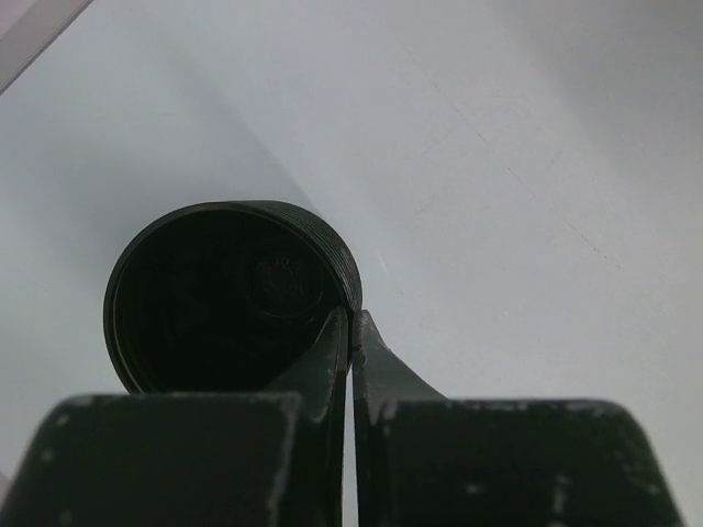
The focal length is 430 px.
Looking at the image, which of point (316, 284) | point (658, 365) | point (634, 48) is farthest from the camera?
point (658, 365)

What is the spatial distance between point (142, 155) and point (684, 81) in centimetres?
34.8

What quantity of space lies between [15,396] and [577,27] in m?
0.456

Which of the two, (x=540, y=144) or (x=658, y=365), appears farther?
(x=658, y=365)

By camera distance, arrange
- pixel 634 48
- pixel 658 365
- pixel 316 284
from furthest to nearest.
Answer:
pixel 658 365, pixel 634 48, pixel 316 284

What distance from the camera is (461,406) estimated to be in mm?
34

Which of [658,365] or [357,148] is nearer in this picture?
[357,148]

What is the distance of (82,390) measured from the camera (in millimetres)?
307

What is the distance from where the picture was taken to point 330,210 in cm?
28.2

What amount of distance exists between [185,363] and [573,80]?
0.906ft

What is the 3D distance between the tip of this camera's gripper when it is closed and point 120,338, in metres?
0.089

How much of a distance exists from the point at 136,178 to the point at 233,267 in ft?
0.380

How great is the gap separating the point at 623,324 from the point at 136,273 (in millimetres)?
301

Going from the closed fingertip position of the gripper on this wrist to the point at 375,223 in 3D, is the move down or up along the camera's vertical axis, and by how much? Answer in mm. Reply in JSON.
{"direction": "up", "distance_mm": 46}

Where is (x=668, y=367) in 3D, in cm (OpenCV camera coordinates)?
(22.0, 7.1, 29.9)

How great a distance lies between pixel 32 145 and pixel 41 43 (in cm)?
6.4

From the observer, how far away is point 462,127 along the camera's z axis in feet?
0.895

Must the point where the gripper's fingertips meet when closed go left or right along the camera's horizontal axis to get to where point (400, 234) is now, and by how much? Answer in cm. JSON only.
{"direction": "right", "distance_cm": 3.2}

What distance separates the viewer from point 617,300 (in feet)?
0.955

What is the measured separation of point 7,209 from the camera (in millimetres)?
286

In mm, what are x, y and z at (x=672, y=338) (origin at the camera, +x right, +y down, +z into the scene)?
(221, 50, 295)

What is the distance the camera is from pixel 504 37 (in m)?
0.263

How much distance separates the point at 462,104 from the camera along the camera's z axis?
270 millimetres

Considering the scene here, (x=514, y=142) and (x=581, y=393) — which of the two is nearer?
(x=514, y=142)

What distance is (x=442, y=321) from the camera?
29.5cm

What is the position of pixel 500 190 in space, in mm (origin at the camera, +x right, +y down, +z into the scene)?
(95, -50, 279)

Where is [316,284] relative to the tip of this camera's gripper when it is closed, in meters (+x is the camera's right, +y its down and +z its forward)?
(-0.020, -0.008, 0.091)
